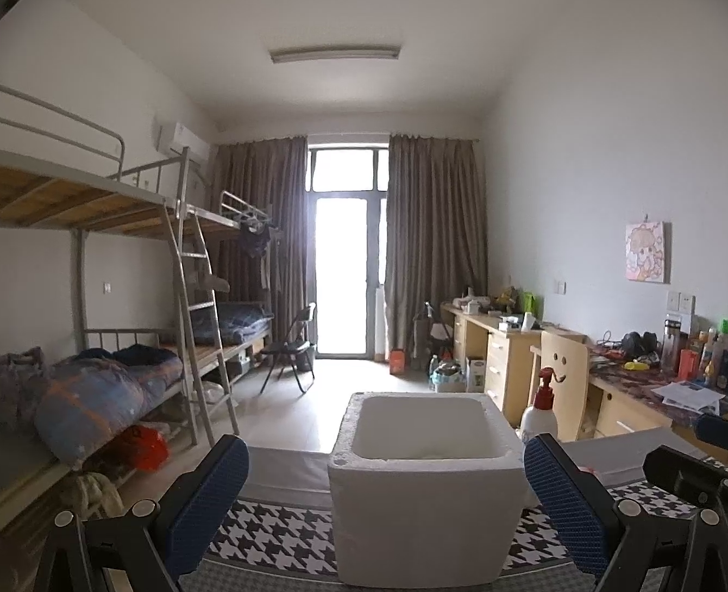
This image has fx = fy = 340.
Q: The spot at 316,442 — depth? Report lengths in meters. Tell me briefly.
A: The depth of the spot at 316,442 is 1.970 m.
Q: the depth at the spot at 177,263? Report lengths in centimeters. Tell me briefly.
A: From the viewpoint of this photo, the spot at 177,263 is 158.7 cm away.
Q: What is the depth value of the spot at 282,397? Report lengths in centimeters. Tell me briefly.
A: The spot at 282,397 lies at roughly 270.9 cm from the camera.
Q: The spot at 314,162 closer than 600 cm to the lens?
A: Yes
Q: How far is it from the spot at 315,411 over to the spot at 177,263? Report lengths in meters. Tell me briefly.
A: Straight-line distance, the spot at 315,411 to the spot at 177,263: 1.517 m.
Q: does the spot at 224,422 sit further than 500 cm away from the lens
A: No
